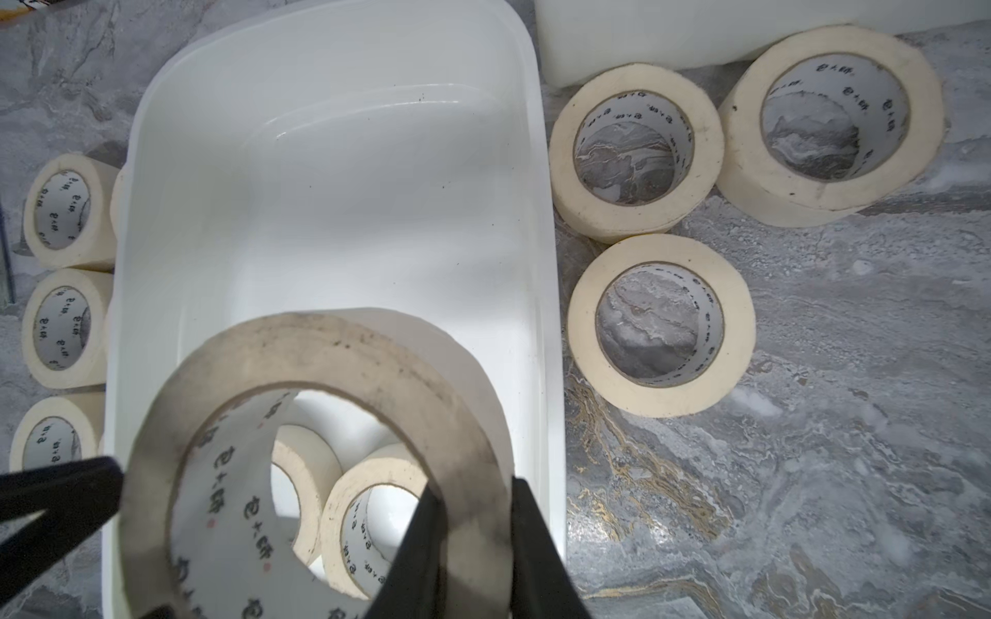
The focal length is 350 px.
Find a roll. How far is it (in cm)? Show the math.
Location: (841, 84)
Edges: (777, 44), (869, 204)
Span in the image = √((869 − 777)² + (204 − 44)²) = 185 px
Real span ≈ 11.7 cm
Distance = focal length × real span / span in the image = 350 × 11.7 / 185 = 22.1 cm
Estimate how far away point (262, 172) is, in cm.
35.5
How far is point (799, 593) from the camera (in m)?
0.236
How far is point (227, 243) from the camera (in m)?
0.355
